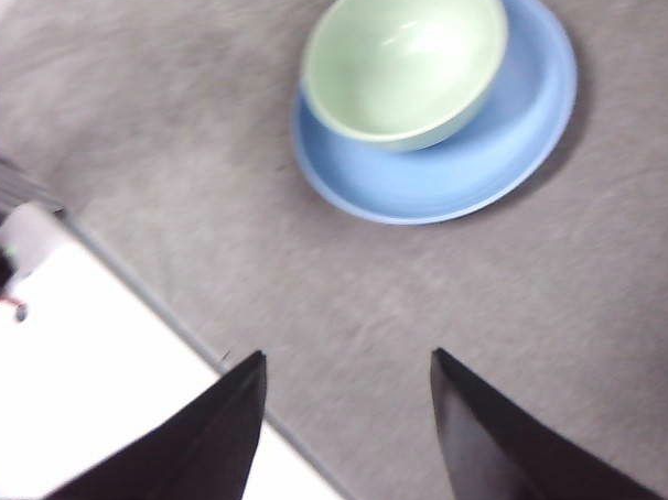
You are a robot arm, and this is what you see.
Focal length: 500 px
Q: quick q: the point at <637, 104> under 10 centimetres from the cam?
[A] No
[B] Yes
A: A
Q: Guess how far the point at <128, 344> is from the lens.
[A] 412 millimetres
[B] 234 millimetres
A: A
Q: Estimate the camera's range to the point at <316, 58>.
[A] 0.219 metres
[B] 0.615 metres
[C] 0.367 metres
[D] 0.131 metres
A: C
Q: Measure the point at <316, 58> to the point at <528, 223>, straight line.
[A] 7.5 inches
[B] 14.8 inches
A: A
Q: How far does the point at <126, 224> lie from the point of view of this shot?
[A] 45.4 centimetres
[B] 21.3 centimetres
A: A
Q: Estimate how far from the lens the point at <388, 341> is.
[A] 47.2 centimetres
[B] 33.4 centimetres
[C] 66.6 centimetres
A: B
